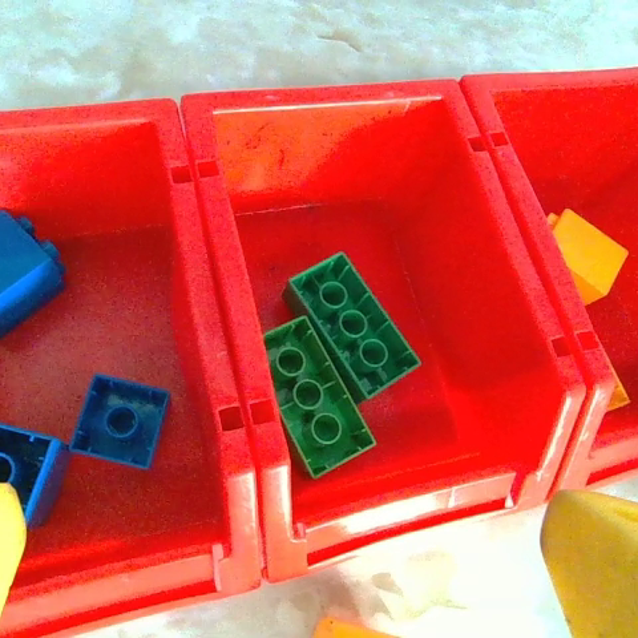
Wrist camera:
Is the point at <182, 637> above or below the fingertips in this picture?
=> below
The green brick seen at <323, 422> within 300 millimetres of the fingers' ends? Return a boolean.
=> true
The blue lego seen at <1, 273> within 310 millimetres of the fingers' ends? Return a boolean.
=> true
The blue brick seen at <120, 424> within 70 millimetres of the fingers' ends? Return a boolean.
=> false
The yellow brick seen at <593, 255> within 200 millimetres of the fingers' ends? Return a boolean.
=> false
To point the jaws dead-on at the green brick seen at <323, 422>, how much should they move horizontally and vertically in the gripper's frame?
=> right 18 millimetres, down 65 millimetres
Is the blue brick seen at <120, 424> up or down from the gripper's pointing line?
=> down
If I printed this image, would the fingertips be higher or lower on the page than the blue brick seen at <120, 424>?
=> lower
